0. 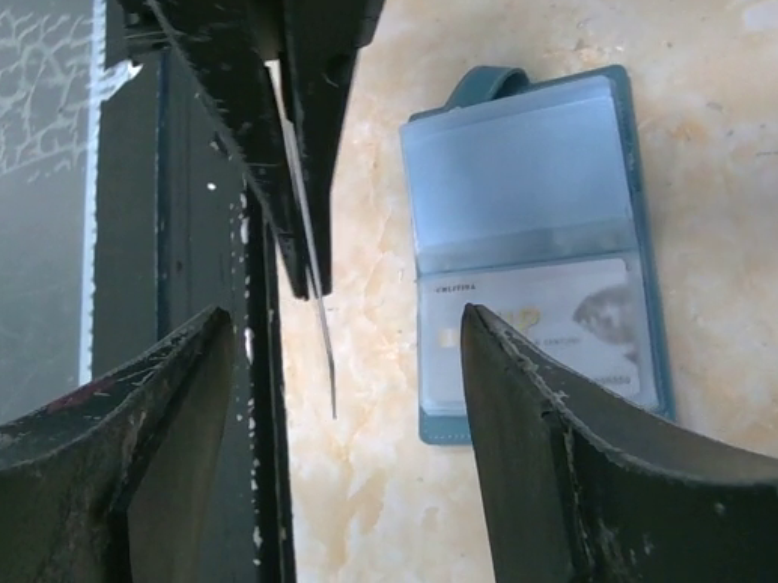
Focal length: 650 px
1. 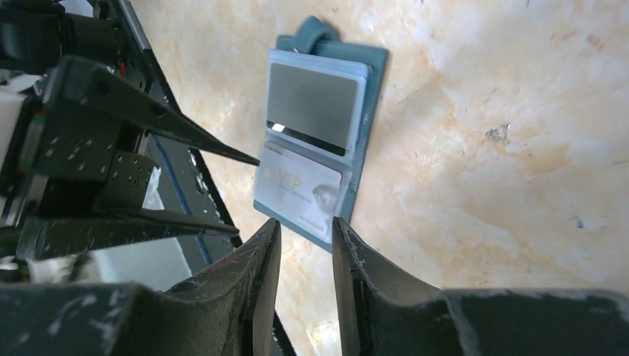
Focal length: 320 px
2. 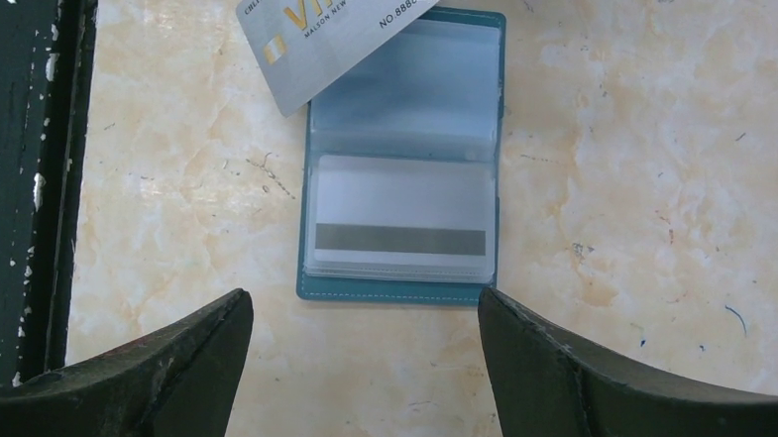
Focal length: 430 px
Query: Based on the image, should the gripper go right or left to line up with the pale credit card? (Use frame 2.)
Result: Left
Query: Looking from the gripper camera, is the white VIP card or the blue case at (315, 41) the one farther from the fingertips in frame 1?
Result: The blue case
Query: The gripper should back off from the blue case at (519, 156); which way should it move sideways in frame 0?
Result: Left
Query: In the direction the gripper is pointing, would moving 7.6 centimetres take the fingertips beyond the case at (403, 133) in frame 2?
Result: No
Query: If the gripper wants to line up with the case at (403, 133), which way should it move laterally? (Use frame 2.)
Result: Right
